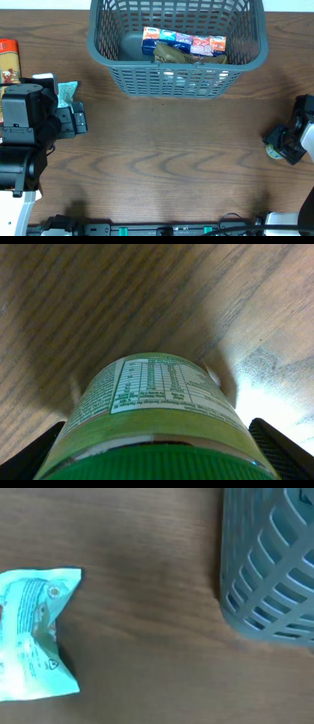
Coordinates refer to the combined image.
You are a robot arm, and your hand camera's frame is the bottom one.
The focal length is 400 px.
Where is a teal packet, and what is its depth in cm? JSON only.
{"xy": [30, 637], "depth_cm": 31.5}
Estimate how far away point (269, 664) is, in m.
0.375
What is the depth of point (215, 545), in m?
0.408
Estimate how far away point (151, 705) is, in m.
0.359
